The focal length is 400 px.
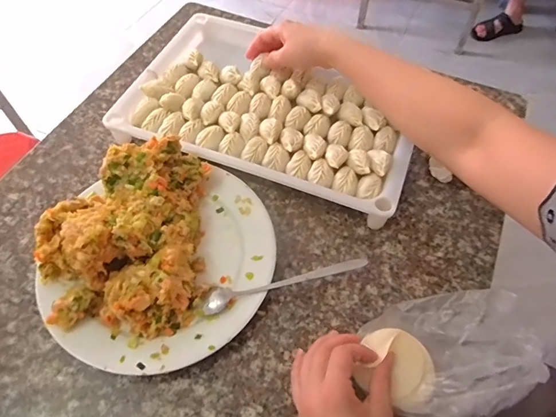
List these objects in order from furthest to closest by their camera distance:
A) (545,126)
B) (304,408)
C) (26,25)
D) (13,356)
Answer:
(26,25) > (545,126) > (13,356) > (304,408)

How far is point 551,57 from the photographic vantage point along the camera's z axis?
1.78 m

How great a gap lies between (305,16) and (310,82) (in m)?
1.67

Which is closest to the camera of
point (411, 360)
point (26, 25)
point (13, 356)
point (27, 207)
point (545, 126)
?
point (411, 360)

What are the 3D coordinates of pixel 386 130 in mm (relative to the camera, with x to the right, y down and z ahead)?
(136, -98, 508)

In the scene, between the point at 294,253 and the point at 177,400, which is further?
the point at 294,253

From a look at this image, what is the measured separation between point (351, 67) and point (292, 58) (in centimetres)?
8.9

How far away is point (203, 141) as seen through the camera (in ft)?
1.65

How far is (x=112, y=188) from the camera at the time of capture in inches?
16.94

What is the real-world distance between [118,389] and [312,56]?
17.05 inches

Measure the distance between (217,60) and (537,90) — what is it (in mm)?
1612

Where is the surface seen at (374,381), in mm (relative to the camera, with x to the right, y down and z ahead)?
(83, 148, 346)

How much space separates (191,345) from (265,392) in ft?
0.28

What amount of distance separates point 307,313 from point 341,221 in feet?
0.40

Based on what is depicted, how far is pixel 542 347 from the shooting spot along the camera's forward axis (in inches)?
13.96

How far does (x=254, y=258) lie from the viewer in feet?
1.45

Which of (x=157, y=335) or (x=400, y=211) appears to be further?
(x=400, y=211)

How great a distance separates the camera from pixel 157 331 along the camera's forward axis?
397mm

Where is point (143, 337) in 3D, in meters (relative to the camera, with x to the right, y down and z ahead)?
(-0.132, 0.126, 0.397)

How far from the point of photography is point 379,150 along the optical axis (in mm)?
498

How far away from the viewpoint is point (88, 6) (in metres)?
2.23

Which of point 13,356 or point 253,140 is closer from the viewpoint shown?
point 13,356

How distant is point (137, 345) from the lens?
15.45 inches
